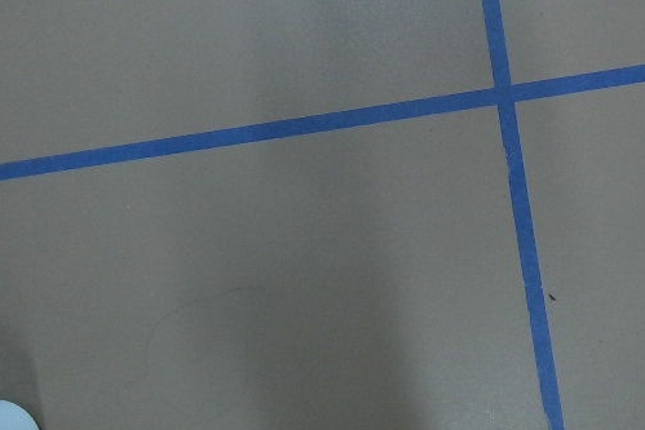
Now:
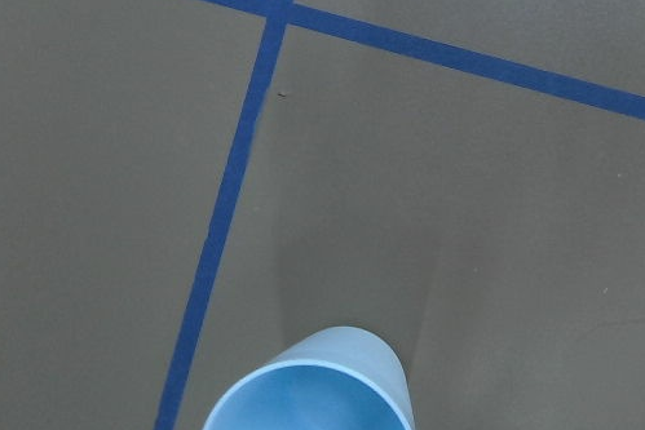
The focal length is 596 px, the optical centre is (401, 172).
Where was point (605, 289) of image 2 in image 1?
[151, 293]
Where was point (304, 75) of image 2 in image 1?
out of view
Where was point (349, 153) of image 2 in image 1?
out of view
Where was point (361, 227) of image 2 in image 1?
out of view
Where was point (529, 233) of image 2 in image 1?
[82, 277]
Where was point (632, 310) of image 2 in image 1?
[176, 300]
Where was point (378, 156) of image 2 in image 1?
out of view
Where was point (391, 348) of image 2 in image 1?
[20, 405]
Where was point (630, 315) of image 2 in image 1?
[176, 304]
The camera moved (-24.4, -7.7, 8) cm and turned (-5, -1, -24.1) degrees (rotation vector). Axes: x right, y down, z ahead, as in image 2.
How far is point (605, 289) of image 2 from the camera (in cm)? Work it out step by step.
In image 1: (151, 293)
Lens distortion: small
Without the rotation = (151, 293) rotated by (5, 1, 24.1) degrees = (148, 132)
Parallax in x = 148 − 605 = -457 px
Pixels from centre = 148 − 401 = -253 px
Depth = (focal length × move right − pixels from centre × move ahead) ÷ parallax = (596 × (-24.4) − (-253) × 8) ÷ (-457) = (-14542.4 − (-2024)) ÷ (-457) = -12518.4 ÷ (-457) = 27.4 cm
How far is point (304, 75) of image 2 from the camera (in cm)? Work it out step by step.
In image 1: out of view, so can't triangulate
Depth by eye ≈ 28.1 cm
